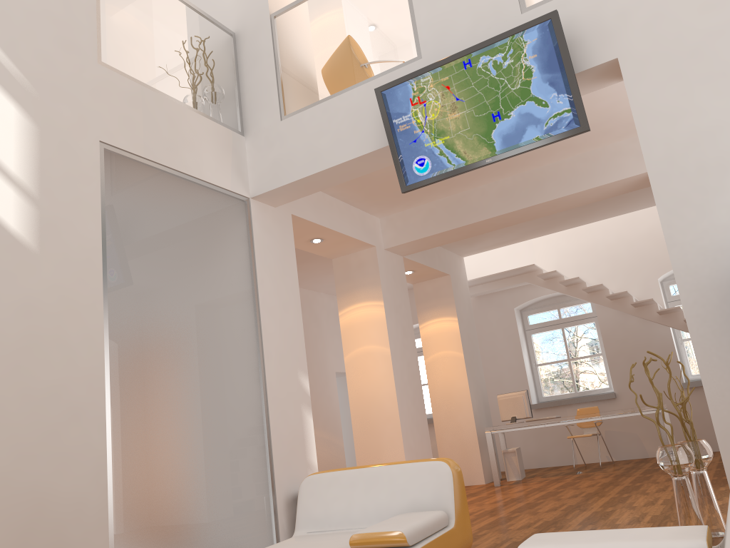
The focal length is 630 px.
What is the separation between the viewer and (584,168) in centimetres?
660

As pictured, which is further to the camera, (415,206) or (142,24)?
(415,206)

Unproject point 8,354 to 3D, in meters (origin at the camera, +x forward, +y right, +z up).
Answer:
(3.43, -1.93, -0.44)

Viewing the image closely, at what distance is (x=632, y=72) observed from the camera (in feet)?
13.4

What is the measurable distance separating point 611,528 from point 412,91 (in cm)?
338

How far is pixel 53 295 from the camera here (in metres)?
3.74

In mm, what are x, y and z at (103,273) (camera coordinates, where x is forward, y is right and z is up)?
(4098, -1694, 2)

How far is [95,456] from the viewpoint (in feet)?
12.2

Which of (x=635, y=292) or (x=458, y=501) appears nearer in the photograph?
(x=458, y=501)

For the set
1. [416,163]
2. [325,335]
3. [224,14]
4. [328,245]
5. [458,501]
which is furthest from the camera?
[325,335]

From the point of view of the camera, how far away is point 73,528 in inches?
138

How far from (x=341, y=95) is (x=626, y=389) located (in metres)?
6.93

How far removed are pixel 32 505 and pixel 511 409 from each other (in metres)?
6.61

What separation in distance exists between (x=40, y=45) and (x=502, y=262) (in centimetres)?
838

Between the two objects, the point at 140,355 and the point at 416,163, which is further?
the point at 416,163

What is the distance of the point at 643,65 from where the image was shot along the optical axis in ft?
13.3

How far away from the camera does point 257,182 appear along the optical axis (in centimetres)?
561

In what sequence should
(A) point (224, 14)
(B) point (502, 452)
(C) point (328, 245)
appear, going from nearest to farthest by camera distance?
(A) point (224, 14) → (C) point (328, 245) → (B) point (502, 452)

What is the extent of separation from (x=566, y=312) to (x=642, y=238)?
2.84 metres

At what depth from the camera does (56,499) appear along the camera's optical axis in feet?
11.4

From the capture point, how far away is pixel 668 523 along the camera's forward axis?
4.25m

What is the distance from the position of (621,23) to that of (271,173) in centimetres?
297

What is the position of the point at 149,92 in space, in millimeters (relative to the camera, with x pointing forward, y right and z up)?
(4845, -1653, 1391)
